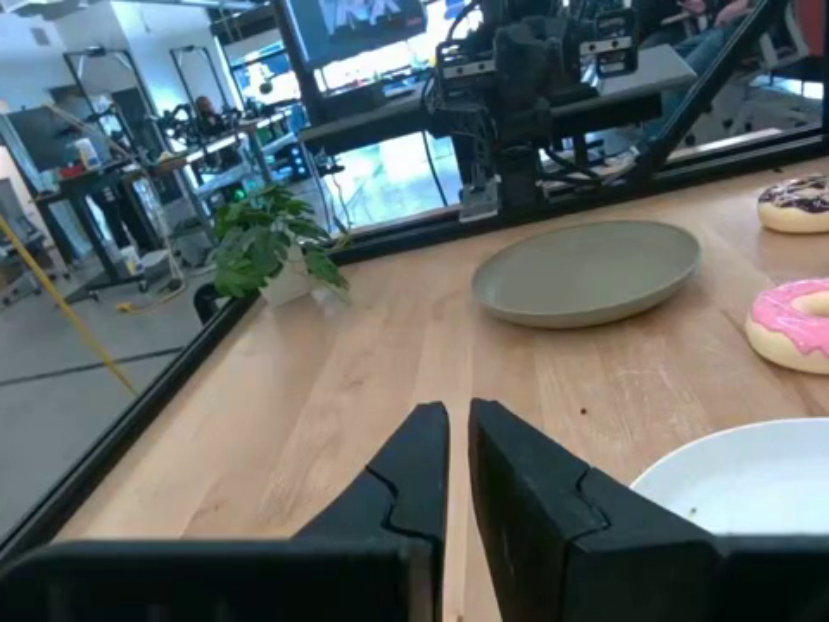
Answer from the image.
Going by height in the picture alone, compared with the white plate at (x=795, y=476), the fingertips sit higher.
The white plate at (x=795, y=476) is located 24 centimeters from the end effector's fingertips.
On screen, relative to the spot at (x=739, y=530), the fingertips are higher.
